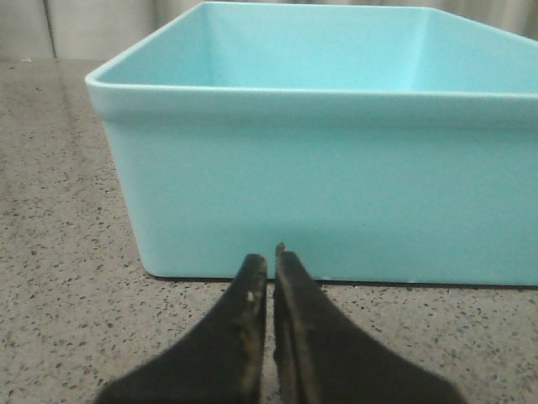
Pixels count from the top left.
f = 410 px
the blue box located at 361,136 sideways distance from gripper: 0.038 m right
jaw tips to the blue box located at 361,136 forward along the gripper's axis: 0.064 m
the blue box located at 361,136 vertical misalignment, end effector frame: 0.032 m up
